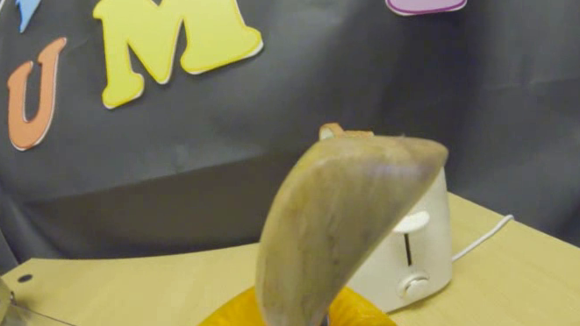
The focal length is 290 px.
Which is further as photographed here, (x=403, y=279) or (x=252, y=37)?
(x=252, y=37)

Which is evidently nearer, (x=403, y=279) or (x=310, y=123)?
(x=403, y=279)

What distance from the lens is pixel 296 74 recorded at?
1.398 ft

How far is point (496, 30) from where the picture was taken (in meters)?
0.36

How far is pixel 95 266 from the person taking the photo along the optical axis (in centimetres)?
49.3

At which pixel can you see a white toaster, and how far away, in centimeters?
(415, 251), 22.9 centimeters

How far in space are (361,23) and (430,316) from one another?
1.549ft

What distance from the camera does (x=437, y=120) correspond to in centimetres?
43.9

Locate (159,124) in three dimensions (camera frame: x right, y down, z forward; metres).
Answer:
(-0.240, -0.077, 0.472)

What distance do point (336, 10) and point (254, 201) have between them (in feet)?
1.31

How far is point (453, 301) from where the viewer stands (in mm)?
237

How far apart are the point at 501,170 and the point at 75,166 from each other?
893 millimetres

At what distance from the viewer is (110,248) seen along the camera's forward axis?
21.43 inches

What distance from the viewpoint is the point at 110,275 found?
0.45 m

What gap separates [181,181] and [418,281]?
1.371 feet

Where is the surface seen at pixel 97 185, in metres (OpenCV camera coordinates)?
(-0.408, 0.058, 0.495)

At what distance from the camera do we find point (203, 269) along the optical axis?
0.45 metres

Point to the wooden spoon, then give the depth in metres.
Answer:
[341, 216], 0.064 metres

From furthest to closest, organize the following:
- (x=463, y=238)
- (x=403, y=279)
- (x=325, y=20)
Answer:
(x=325, y=20) → (x=463, y=238) → (x=403, y=279)
